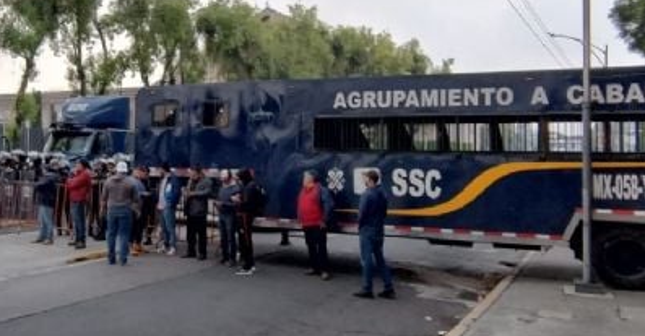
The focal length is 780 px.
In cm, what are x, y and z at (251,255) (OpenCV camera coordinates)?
(-125, 151, 1348)

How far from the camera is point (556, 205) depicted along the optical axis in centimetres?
1284

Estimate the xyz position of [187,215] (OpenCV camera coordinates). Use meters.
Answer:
(-2.52, 0.88, 14.37)

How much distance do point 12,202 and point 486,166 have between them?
1237cm

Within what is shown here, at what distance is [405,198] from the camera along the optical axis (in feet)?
44.4

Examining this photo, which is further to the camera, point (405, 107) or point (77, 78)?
point (77, 78)

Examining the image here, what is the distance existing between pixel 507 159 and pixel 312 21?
3762 cm

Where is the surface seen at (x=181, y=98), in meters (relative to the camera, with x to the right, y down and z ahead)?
(-2.88, -1.42, 15.55)

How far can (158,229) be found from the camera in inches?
637

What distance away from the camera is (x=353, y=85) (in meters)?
14.0

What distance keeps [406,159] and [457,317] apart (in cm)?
377

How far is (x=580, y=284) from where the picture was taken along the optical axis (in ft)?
40.5

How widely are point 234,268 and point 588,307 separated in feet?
18.6

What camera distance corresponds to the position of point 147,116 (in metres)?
16.0

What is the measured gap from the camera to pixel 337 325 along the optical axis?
9453mm

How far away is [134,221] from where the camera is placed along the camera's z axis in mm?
14730

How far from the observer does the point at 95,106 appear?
2340 centimetres

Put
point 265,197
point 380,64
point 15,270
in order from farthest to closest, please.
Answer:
point 380,64, point 265,197, point 15,270

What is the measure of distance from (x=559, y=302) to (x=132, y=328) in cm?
588

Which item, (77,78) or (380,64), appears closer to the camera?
(77,78)

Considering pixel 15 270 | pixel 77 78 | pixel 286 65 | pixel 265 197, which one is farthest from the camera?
pixel 286 65

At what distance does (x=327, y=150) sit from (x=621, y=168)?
4.75 meters

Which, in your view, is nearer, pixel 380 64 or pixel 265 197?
pixel 265 197
